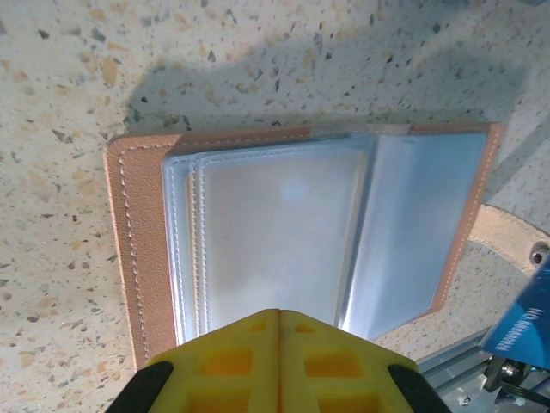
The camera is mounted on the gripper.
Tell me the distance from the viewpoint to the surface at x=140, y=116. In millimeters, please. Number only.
83

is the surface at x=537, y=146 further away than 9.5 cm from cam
Yes

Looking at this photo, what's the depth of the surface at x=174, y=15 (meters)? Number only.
0.078

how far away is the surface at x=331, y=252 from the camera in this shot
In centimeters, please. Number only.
12.0

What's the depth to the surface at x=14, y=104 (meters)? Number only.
0.070

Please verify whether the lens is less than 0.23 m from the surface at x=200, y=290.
Yes

